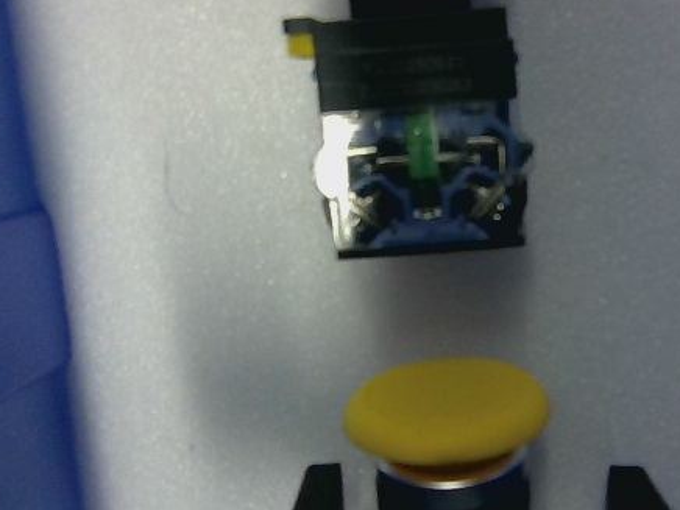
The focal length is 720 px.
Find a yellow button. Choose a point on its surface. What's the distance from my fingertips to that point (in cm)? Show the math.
Where the fingertips would meet: at (484, 500), depth ≈ 16.0 cm
Yellow button: at (443, 410), depth ≈ 12.8 cm
Ahead = object depth − fingertip depth = 12.8 − 16.0 = -3.2 cm
Right of the fingertips ≈ -1.0 cm
Down from the fingertips ≈ -2.7 cm
Total distance = √(ahead² + right² + down²) = √((-3.2)² + (-1.0)² + (-2.7)²) = 4.3 cm
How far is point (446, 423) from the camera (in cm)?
12.4
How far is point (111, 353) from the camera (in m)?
0.15
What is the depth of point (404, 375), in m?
0.14
